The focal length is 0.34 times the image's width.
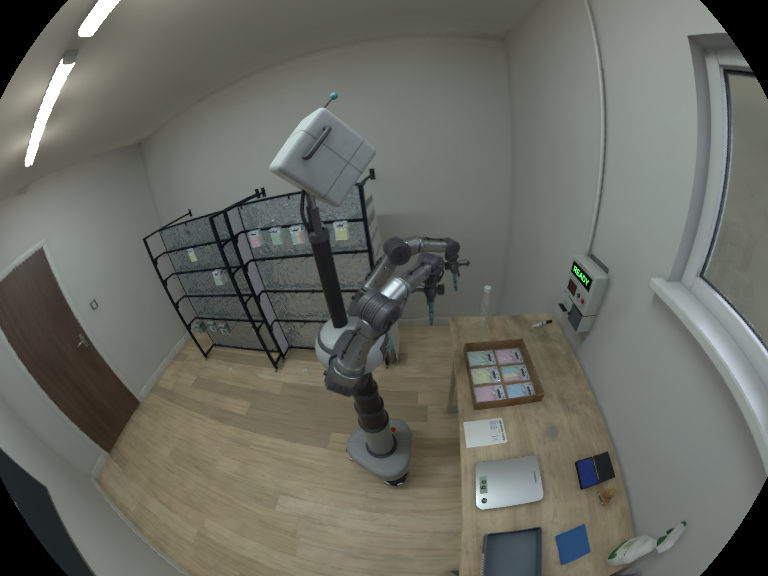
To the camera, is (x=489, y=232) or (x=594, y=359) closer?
(x=594, y=359)

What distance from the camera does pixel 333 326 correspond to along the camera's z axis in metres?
0.815

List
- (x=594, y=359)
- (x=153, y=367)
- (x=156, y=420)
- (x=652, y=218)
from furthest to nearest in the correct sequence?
1. (x=153, y=367)
2. (x=156, y=420)
3. (x=594, y=359)
4. (x=652, y=218)

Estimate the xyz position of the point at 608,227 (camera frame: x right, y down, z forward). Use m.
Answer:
(0.864, -0.233, 0.707)

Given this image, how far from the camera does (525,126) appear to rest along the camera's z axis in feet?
4.226

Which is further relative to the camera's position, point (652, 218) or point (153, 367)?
point (153, 367)

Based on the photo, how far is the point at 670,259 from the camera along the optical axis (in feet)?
1.319

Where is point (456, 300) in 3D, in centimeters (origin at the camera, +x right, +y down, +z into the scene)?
(69.2, 11.9, 239.4)

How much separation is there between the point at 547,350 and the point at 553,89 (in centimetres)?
131.8

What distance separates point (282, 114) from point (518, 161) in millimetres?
1850

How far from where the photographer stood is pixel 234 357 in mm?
2425

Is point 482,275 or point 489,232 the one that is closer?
point 489,232

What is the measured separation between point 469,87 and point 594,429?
2117 mm

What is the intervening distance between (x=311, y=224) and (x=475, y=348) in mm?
865

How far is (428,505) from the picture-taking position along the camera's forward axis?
115.6 cm

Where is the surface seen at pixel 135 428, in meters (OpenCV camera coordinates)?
(-2.608, 1.475, 1.499)

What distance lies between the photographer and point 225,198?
81.31 inches

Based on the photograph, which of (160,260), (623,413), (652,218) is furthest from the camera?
(160,260)

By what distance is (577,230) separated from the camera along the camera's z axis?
3.098 ft

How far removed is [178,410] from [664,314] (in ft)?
11.076

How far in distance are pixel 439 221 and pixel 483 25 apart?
1.578m

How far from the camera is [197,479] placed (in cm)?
123.3

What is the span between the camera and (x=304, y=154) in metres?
0.470
